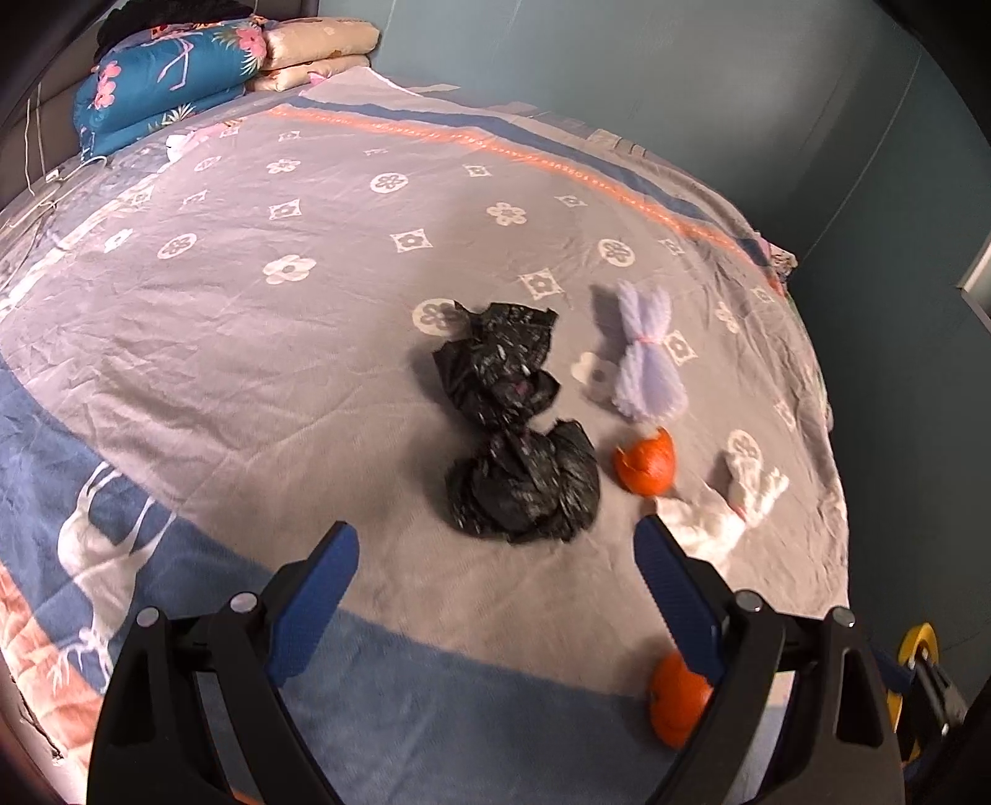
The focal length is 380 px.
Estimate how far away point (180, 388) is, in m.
0.193
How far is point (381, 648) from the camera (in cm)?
15.3
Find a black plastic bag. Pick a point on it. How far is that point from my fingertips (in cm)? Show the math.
Where the fingertips would meet: pixel (494, 520), depth ≈ 13.1 cm
Black plastic bag: pixel (493, 378), depth ≈ 20.9 cm
Forward = object depth - fingertip depth = 20.9 - 13.1 = 7.8 cm
Right of the fingertips ≈ -0.1 cm
Down from the fingertips ≈ -5.8 cm
Total distance = √(forward² + right² + down²) = √(7.8² + (-0.1)² + (-5.8)²) = 9.7 cm
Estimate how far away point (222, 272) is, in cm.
25.8
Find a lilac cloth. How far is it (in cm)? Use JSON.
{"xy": [648, 392], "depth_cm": 26.3}
